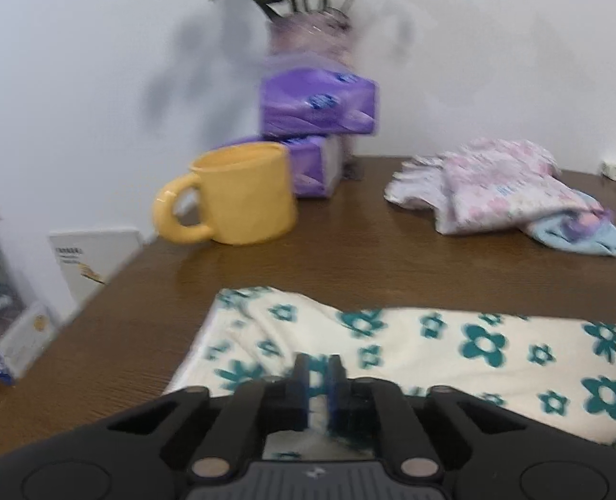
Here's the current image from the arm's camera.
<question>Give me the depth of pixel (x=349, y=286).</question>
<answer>25.8 cm</answer>
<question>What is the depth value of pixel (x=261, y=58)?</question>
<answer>56.8 cm</answer>
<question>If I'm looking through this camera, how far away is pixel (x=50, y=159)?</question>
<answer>78.1 cm</answer>
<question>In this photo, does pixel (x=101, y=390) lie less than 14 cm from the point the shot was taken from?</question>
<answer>no</answer>
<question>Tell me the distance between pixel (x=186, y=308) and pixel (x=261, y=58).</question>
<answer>50.0 cm</answer>
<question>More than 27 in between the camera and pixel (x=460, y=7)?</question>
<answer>no</answer>
